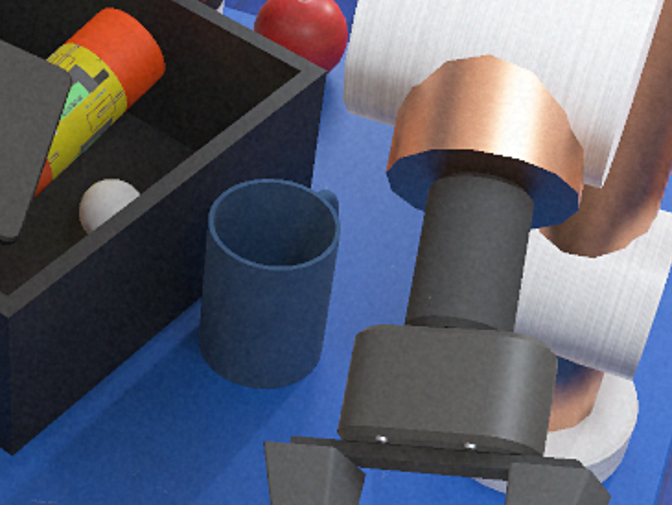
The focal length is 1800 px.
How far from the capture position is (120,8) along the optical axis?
49.34 inches

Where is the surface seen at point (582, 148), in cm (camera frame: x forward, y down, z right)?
(68.8, -3.9, 9.3)

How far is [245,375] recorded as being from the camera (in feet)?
3.699

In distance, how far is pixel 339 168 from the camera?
129.6cm

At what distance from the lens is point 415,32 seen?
682mm

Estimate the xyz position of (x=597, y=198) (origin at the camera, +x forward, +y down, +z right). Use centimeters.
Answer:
(98.1, -2.9, 14.1)

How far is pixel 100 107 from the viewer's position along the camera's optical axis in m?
1.179

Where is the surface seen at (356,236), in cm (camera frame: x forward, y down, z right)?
(124.6, -1.1, 1.4)

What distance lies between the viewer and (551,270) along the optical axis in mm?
1002

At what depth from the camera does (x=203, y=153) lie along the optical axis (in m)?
1.108

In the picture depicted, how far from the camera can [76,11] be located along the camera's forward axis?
1.284m

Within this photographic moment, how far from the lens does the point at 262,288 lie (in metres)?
1.074

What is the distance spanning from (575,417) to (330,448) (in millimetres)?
455
